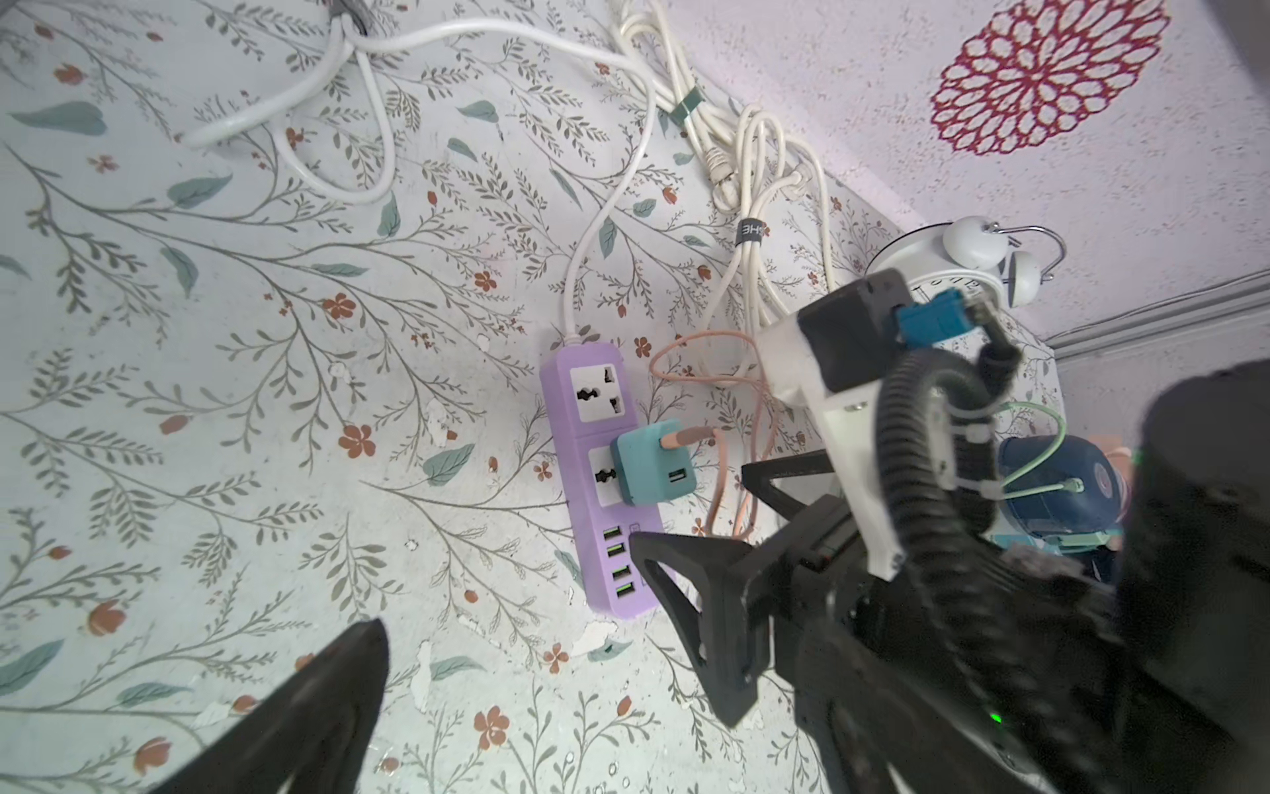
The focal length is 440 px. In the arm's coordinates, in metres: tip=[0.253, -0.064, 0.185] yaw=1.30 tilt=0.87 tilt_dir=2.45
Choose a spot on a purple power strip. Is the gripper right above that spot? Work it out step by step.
Purple power strip: pixel (584, 373)
Spot straight below the gripper: (465, 583)
Error right in the picture ~ 0.061 m
Error up in the picture ~ 0.119 m
Picture right, in the arm's axes = (cos(yaw), sin(yaw)) = (cos(1.30), sin(1.30)) = (0.267, 0.964)
Picture up, in the arm's axes = (-sin(yaw), cos(yaw)) = (-0.964, 0.267)
Move = error right * picture right + error up * picture up = 0.061 * (0.267, 0.964) + 0.119 * (-0.964, 0.267) = (-0.098, 0.091) m
Goal = tip + move = (0.253, -0.064) + (-0.098, 0.091) = (0.155, 0.027) m
Distance to move = sqrt((-0.098)**2 + 0.091**2) = 0.134 m
Lined up (within 0.02 m)? 0.134 >= 0.02, so no
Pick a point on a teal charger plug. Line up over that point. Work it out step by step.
Teal charger plug: pixel (655, 470)
Spot straight below the gripper: (465, 583)
Error right in the picture ~ 0.087 m
Error up in the picture ~ 0.055 m
Picture right, in the arm's axes = (cos(yaw), sin(yaw)) = (cos(1.30), sin(1.30)) = (0.267, 0.964)
Picture up, in the arm's axes = (-sin(yaw), cos(yaw)) = (-0.964, 0.267)
Move = error right * picture right + error up * picture up = 0.087 * (0.267, 0.964) + 0.055 * (-0.964, 0.267) = (-0.030, 0.099) m
Goal = tip + move = (0.253, -0.064) + (-0.030, 0.099) = (0.223, 0.035) m
Distance to move = sqrt((-0.030)**2 + 0.099**2) = 0.103 m
Lined up before moving (within 0.02 m)? 0.103 >= 0.02, so no
